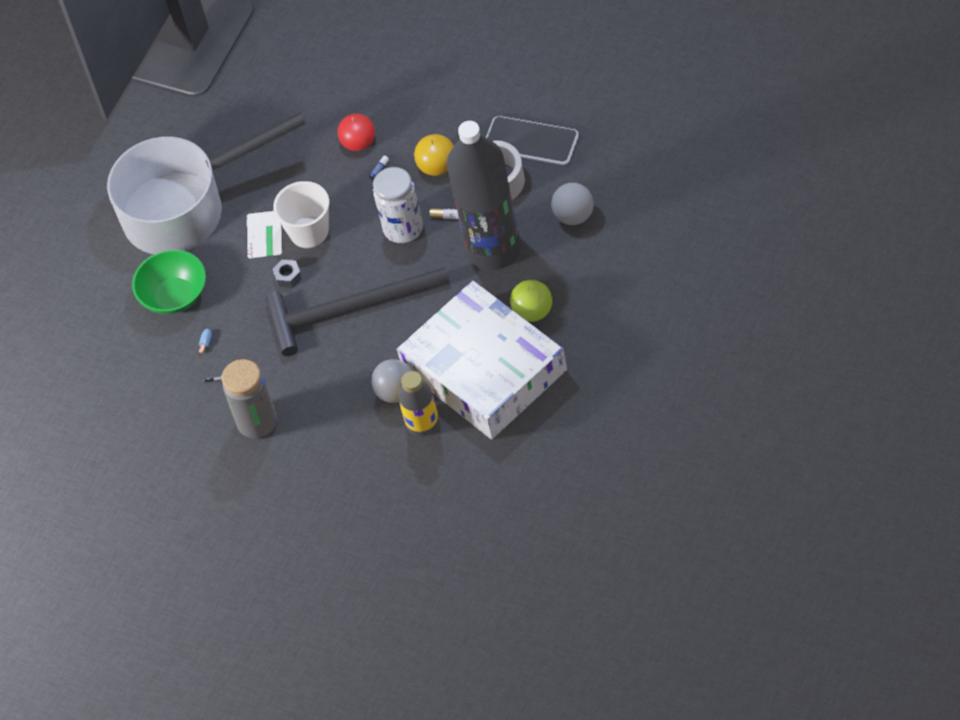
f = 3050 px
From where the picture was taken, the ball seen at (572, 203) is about 4.81 meters away.
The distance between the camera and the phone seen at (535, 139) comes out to 4.96 meters.
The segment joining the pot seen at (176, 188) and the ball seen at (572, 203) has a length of 0.67 meters.
